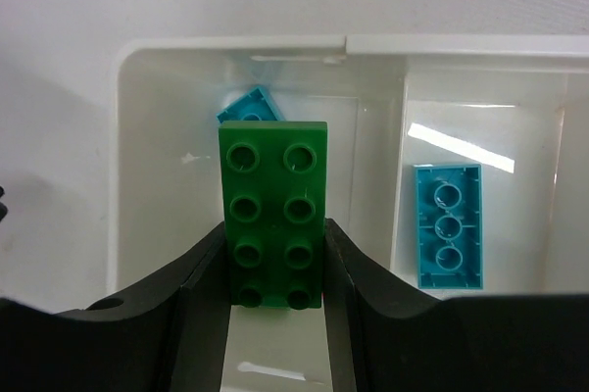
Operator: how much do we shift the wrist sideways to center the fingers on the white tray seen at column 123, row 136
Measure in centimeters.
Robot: left 6.4 centimeters
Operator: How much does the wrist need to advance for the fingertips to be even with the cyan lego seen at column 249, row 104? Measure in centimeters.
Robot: 9.4 centimeters
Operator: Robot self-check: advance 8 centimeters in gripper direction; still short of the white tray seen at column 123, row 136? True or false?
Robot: false
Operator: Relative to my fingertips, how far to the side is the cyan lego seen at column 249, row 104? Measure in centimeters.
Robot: left 1.9 centimeters
